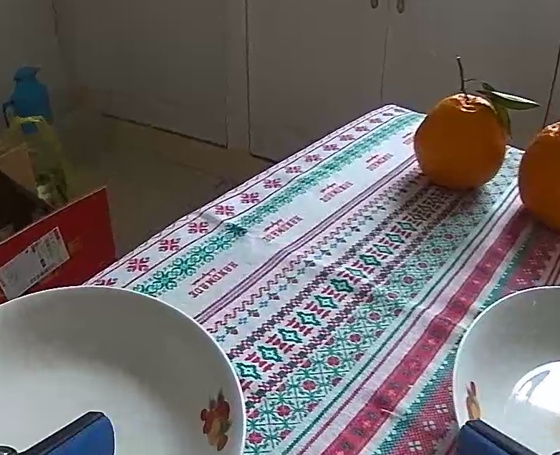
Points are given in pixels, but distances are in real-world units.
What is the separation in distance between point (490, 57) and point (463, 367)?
0.911 metres

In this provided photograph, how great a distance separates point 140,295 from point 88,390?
0.058 m

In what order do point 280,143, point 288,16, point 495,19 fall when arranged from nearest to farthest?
point 495,19 → point 288,16 → point 280,143

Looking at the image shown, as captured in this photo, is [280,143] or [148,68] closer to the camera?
[280,143]

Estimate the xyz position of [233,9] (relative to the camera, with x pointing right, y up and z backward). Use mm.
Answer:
(-117, 558, -1280)

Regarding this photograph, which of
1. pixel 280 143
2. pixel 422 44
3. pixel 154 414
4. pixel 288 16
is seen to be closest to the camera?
pixel 154 414

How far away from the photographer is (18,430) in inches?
9.23

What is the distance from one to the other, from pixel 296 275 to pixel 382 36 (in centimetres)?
90.5

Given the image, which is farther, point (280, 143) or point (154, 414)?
point (280, 143)

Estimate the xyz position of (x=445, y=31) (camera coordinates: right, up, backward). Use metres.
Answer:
(0.334, 0.411, -1.011)

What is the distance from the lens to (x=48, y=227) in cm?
78.6

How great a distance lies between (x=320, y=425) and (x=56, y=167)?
1157 mm

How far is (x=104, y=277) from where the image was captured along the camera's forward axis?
0.340m

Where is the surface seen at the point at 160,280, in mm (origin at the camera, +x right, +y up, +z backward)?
(-77, -33, -338)

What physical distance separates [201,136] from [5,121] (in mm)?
698

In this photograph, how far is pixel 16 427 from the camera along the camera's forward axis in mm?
235

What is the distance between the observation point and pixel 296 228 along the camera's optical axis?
1.274ft

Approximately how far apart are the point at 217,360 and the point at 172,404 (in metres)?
0.034

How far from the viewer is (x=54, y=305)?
0.278 m

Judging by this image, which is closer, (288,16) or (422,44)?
(422,44)

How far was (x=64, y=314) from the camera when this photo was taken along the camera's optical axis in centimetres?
27.8

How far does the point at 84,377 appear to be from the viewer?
0.264m

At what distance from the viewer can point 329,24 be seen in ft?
3.801
